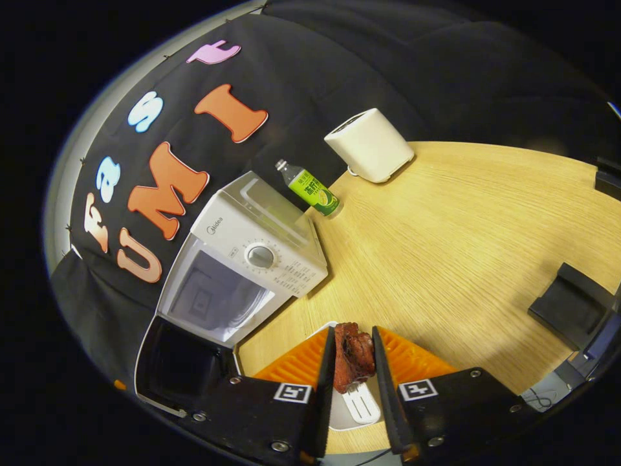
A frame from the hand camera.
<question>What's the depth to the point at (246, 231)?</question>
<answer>Around 0.300 m.</answer>
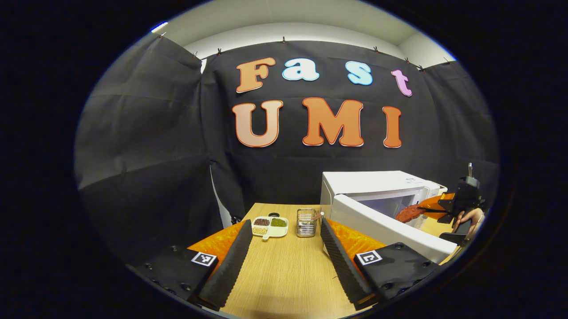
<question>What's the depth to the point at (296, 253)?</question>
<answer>Around 0.399 m.</answer>
